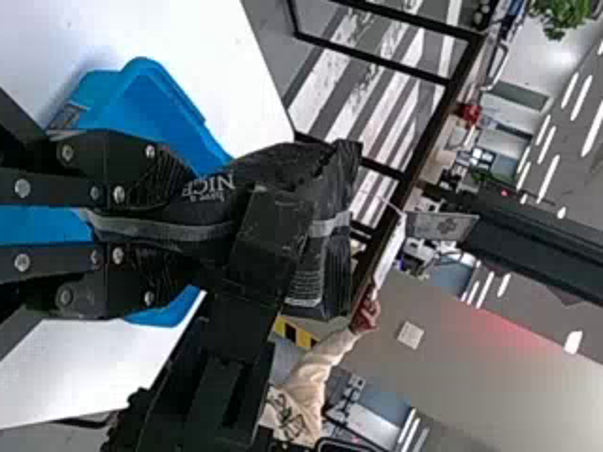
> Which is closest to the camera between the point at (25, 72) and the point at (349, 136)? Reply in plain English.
The point at (25, 72).
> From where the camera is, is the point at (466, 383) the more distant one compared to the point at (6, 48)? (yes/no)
Yes.
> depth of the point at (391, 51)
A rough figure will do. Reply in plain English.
It's about 3.6 meters away.
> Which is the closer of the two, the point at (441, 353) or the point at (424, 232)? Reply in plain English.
the point at (424, 232)
